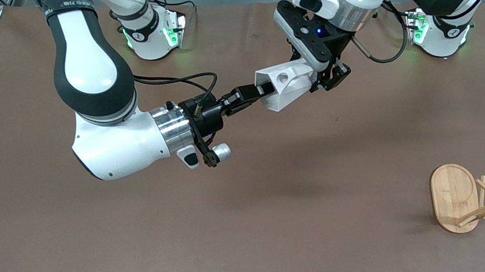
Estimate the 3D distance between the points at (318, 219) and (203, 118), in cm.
57.8
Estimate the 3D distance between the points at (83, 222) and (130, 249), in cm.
18.6
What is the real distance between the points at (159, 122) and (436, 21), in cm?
100.4
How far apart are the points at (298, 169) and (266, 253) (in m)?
0.29
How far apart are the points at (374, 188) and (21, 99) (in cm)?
128.1
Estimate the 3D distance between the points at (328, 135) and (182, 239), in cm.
57.4
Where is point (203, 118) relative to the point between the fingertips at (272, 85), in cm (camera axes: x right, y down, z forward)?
-11.6, 8.0, -8.9
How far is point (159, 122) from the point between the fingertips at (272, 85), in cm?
23.7
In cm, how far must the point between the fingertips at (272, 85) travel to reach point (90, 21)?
32.6
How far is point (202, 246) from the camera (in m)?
1.06
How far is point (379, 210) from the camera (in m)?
1.08
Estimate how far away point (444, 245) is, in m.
1.04
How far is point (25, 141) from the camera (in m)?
1.20
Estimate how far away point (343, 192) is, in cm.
110.7
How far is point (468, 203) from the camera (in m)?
1.08
